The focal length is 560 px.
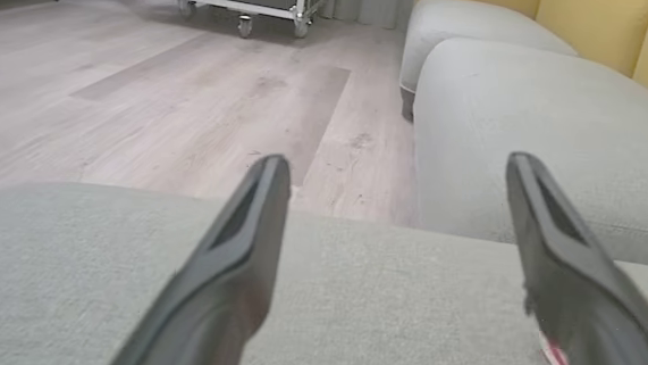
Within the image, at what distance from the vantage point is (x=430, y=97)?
126.1cm

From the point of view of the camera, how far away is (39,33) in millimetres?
2170

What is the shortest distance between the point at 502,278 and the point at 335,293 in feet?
0.405

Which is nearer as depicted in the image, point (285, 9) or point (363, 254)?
point (363, 254)

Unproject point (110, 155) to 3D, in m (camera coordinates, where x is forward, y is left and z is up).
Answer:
(1.329, 0.482, 0.066)

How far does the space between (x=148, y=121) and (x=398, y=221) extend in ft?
2.454

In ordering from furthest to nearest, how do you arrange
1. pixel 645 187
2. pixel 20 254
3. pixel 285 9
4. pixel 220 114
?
pixel 285 9, pixel 220 114, pixel 645 187, pixel 20 254

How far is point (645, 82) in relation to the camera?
1443mm

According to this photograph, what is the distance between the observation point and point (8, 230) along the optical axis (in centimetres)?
38.7

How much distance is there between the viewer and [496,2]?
2.634 m

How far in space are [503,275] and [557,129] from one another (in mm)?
471

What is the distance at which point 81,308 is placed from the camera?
31.2 centimetres

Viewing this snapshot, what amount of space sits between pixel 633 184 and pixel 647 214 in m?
0.051

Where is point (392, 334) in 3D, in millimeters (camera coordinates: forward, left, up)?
(311, -38, -83)

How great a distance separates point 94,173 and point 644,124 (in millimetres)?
1081

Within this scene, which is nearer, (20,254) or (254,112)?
(20,254)

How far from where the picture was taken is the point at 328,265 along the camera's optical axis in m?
0.373

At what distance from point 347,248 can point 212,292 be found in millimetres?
330

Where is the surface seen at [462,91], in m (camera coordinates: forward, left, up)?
(1.027, -0.263, 0.173)

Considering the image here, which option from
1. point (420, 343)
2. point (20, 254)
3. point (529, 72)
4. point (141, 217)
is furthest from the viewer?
point (529, 72)

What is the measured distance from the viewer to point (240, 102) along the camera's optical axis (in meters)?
1.785

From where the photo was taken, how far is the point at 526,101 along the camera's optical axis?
0.908m

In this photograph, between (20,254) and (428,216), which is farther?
(428,216)
